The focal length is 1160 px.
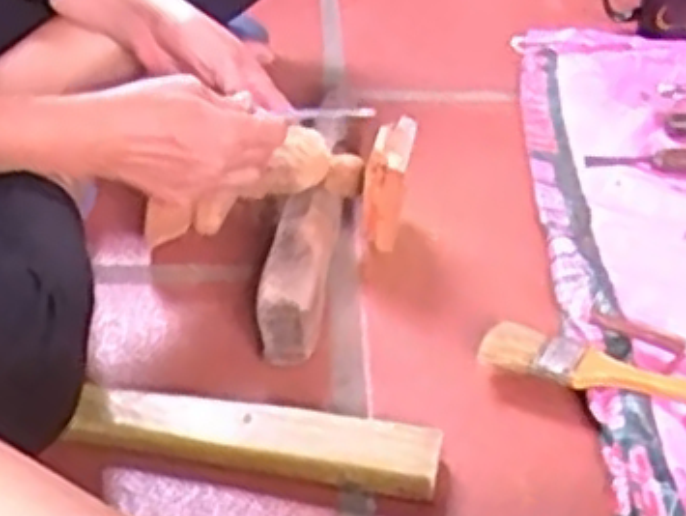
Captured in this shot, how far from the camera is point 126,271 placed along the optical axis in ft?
2.692

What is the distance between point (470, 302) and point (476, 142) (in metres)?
0.269

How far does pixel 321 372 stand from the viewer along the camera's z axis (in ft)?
2.395

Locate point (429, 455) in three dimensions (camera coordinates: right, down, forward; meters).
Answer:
(0.049, 0.110, 0.658)

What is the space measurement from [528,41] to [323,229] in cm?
36.7

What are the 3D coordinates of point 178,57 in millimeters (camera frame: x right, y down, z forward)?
(-114, -140, 817)

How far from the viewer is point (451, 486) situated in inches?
26.44

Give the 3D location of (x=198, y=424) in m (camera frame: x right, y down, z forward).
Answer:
(-0.081, 0.094, 0.679)

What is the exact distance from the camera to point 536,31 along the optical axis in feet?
3.539

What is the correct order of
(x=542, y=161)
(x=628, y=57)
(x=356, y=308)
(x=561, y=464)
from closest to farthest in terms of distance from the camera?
1. (x=561, y=464)
2. (x=356, y=308)
3. (x=542, y=161)
4. (x=628, y=57)

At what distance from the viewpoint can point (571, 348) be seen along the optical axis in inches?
28.84

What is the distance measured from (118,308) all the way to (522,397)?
10.70 inches

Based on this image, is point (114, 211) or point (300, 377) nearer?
point (300, 377)

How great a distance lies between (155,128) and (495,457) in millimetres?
289

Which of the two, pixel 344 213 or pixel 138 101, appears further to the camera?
pixel 344 213

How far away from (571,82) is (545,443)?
449 millimetres

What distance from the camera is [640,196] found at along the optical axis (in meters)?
0.889

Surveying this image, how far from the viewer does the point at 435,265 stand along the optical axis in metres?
0.827

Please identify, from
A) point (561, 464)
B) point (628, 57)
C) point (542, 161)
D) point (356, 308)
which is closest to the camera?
point (561, 464)

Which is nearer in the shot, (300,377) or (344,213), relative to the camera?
(300,377)

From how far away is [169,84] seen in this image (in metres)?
0.753

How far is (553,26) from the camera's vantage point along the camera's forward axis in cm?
109.6

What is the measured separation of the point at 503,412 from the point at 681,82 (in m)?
0.443
